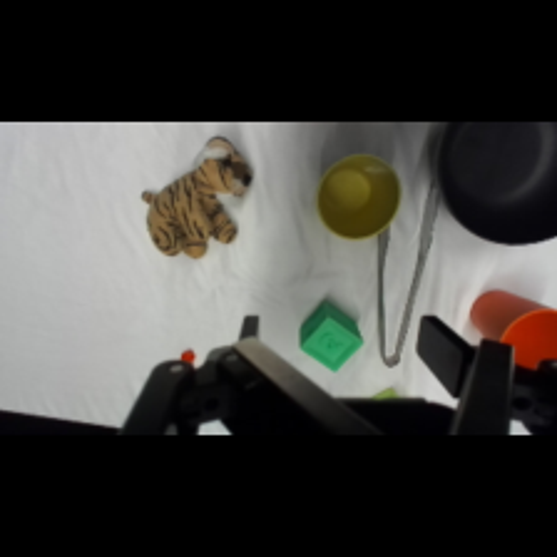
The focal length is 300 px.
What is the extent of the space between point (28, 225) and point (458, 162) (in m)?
0.532

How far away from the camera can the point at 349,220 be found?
0.352 meters

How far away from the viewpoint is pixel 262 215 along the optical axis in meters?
0.372

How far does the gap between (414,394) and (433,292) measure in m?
0.165

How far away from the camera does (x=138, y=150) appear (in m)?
0.354

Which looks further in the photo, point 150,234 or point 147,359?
point 147,359

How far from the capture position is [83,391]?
46.9 cm

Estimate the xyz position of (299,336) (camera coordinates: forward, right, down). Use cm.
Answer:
(40.3, 2.7, 7.4)

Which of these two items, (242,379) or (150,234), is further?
(150,234)

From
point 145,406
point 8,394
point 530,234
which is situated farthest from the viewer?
point 8,394

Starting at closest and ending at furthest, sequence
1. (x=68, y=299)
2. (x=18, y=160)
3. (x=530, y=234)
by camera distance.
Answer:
(x=530, y=234) < (x=18, y=160) < (x=68, y=299)

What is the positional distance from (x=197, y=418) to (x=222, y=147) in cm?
31.4

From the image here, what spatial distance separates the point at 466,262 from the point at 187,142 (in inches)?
14.56

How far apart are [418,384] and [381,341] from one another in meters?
0.094

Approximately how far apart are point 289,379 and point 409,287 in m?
0.349

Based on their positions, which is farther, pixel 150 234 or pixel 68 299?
pixel 68 299

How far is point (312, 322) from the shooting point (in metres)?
0.396

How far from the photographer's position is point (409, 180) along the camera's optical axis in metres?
0.352

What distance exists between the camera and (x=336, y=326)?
367 mm

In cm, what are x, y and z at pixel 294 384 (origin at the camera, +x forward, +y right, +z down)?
(8.6, 0.4, 2.9)

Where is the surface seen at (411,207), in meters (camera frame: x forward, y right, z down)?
(0.361, 0.158, -0.090)

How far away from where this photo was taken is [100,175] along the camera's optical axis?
36.5cm

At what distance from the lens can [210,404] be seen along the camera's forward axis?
0.102 metres
